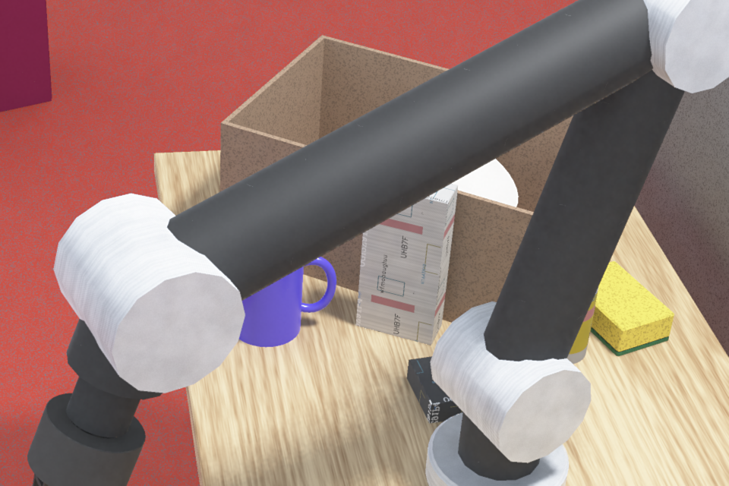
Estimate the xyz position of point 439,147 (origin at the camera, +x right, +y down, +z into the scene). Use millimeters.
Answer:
(57, -73, 1137)

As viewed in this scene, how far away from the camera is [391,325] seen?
1.64 m

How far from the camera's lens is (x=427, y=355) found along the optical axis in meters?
1.62

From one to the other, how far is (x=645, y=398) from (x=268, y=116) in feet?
1.82

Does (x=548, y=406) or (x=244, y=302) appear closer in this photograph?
(x=548, y=406)

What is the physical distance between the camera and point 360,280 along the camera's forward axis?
161.7 centimetres

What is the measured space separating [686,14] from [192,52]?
266.7 cm

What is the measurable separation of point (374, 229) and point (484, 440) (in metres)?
0.29

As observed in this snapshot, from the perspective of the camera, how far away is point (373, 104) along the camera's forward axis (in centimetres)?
187.9

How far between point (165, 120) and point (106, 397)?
2374mm

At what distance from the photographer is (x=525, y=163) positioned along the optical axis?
5.994 feet

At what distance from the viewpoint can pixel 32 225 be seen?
304.6 centimetres

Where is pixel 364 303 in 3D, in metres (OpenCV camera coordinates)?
(0.000, 0.067, 1.632)

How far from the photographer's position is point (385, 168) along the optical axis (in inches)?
44.27

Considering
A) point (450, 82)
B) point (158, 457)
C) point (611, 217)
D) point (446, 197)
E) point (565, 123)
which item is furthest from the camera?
point (158, 457)

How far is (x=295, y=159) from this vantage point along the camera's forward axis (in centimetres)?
112.7

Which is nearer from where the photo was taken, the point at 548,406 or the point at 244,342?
the point at 548,406

